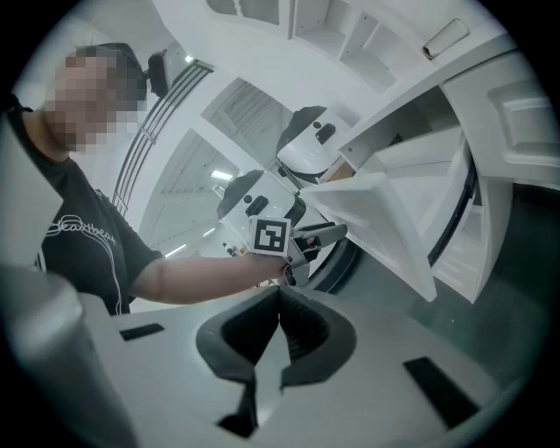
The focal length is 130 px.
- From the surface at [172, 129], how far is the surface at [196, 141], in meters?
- ~0.56 meters
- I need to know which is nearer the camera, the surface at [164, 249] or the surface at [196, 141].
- The surface at [196, 141]
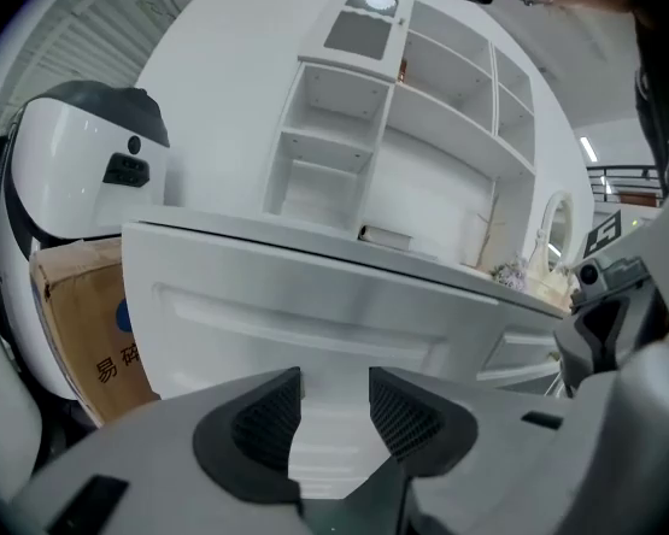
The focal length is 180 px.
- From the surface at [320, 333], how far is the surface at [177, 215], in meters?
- ~0.16 meters
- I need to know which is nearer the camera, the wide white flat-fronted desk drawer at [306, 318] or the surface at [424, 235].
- The wide white flat-fronted desk drawer at [306, 318]
